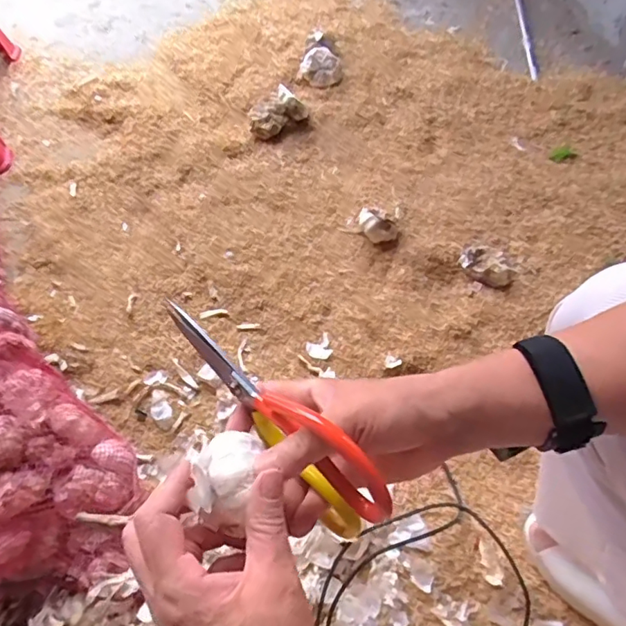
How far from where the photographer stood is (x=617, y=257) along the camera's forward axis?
855 millimetres

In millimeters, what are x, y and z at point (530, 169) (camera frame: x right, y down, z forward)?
(397, -262, 969)

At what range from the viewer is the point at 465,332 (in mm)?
796

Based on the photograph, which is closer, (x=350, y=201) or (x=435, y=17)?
(x=350, y=201)

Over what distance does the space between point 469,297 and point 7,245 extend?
81.3 cm

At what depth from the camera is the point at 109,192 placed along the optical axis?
0.974 metres

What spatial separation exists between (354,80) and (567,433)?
3.039 ft

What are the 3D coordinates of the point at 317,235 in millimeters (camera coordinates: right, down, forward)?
(8, -135, 919)

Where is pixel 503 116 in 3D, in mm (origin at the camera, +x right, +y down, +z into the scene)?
(371, -383, 1037)

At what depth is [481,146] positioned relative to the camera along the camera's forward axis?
997mm

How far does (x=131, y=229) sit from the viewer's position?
0.940m

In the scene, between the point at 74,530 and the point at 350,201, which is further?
the point at 350,201

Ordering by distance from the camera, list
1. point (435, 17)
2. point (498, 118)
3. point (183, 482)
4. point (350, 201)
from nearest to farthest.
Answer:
point (183, 482), point (350, 201), point (498, 118), point (435, 17)

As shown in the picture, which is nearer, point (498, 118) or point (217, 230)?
point (217, 230)

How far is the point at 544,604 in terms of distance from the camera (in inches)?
24.75

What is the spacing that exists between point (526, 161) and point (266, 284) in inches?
21.08

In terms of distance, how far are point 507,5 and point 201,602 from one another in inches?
52.93

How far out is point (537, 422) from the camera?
31.8cm

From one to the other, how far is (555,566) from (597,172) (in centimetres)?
68.5

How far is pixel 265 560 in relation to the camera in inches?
10.89

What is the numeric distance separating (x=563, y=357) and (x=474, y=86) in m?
0.910

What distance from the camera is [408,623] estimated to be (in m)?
0.618

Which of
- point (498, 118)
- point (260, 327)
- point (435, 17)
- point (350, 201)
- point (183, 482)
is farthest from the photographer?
point (435, 17)
